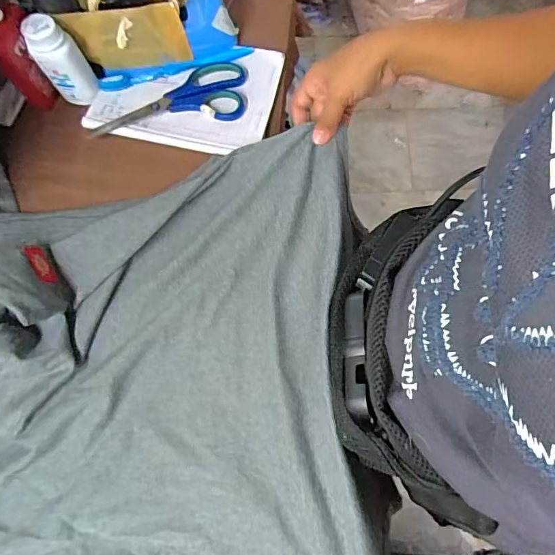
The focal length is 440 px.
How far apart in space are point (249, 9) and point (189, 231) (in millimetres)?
324

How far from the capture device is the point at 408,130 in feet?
4.800

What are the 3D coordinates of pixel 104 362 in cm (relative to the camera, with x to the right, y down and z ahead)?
(-17.2, 8.7, 48.1)

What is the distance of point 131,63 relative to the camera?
21.84 inches

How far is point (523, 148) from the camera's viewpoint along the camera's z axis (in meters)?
0.196

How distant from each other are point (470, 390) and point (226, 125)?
16.36 inches

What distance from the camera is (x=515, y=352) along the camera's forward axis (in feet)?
0.614

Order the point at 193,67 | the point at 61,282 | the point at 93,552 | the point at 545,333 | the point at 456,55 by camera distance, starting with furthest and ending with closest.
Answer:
1. the point at 193,67
2. the point at 61,282
3. the point at 93,552
4. the point at 456,55
5. the point at 545,333

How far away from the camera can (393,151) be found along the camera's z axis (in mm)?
1453

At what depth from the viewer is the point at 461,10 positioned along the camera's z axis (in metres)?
1.334

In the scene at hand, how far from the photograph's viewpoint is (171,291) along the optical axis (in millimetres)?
489

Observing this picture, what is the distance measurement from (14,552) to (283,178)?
1.430ft

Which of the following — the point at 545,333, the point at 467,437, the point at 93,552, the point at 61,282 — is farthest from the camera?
the point at 61,282

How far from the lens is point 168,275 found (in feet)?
1.618

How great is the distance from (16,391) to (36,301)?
0.094 m

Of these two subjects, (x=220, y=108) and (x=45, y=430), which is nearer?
(x=45, y=430)

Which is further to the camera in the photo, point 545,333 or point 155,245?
point 155,245

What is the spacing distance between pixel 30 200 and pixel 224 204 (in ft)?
0.722

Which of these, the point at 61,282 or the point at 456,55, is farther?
the point at 61,282

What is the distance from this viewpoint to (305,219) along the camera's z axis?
473mm

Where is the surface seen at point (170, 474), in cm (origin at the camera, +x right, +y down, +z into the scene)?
(-10.0, 19.2, 44.6)

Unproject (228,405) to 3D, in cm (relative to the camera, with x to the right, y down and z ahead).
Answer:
(-4.7, 13.0, 46.1)

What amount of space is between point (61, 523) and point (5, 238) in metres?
0.291
